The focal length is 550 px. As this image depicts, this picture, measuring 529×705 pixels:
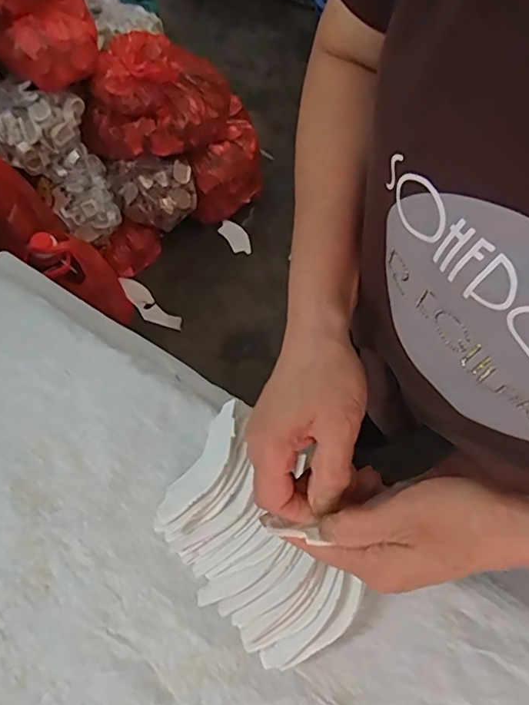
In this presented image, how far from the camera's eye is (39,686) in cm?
44.9

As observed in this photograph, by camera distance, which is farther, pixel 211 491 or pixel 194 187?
pixel 194 187

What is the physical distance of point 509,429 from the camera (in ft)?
0.90

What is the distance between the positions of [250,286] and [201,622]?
41.27 inches

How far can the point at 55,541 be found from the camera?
489 mm

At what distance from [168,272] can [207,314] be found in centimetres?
15.3

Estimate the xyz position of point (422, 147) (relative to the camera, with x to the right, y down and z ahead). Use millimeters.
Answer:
(65, -84, 220)

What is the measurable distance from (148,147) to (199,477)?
39.80 inches

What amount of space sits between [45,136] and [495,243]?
46.21 inches

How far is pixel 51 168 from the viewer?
1.22m

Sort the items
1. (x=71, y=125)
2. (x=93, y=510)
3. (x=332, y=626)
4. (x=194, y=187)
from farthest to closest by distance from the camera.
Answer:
(x=194, y=187) > (x=71, y=125) > (x=93, y=510) > (x=332, y=626)

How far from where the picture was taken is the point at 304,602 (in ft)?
1.41

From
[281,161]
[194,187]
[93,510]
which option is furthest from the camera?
[281,161]

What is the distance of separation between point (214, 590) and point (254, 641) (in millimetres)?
50

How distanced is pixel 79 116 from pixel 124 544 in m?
1.05

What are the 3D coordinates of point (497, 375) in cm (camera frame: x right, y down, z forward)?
(10.7, 1.0, 24.9)

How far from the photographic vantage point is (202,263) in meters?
1.44

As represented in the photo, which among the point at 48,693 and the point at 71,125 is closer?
the point at 48,693

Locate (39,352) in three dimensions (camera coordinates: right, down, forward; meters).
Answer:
(-0.222, 0.000, 0.552)

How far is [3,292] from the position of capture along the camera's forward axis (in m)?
0.58

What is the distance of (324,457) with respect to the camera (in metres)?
0.29

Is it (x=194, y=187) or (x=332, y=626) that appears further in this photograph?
(x=194, y=187)

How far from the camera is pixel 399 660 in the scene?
1.449ft
